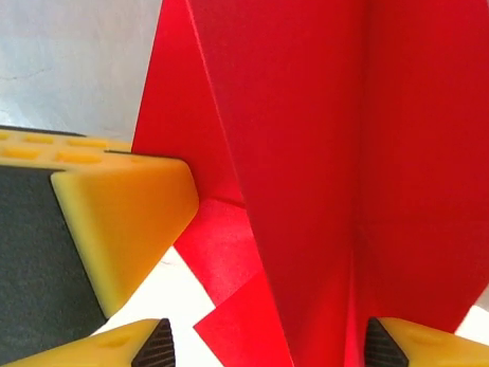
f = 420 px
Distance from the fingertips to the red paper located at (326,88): 5.6 centimetres.
